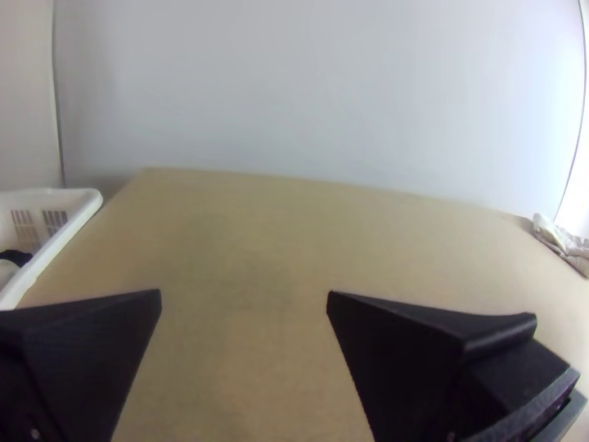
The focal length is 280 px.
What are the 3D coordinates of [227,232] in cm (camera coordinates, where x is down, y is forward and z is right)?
(1.6, 37.0, -8.9)

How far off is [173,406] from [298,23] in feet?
2.20

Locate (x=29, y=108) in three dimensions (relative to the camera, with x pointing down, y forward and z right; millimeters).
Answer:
(-354, 509, -763)

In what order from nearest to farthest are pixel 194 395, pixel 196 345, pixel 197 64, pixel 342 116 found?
1. pixel 194 395
2. pixel 196 345
3. pixel 197 64
4. pixel 342 116

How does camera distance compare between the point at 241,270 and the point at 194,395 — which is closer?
the point at 194,395

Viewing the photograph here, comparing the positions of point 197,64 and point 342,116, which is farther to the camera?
point 342,116

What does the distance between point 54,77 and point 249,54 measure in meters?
0.55

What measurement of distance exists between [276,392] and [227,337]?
68 mm

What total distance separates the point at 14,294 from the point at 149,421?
0.21 metres

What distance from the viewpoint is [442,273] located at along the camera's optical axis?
36.1 cm

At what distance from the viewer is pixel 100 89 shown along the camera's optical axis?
52.5 centimetres

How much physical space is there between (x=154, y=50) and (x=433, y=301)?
708 mm

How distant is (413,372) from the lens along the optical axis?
0.197 ft

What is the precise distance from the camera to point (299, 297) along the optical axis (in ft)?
0.94

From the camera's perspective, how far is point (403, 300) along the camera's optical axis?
0.30 metres

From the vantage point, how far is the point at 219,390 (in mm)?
183

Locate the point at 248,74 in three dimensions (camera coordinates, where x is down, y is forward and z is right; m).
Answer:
(-0.322, 0.557, -0.090)

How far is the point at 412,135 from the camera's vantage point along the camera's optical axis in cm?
65.7

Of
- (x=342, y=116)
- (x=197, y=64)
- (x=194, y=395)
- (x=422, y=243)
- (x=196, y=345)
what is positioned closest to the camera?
(x=194, y=395)

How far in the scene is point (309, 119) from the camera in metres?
0.62

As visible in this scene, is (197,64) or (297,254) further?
(197,64)

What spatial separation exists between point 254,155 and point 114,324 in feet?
2.04

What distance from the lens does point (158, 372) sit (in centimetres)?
18.1
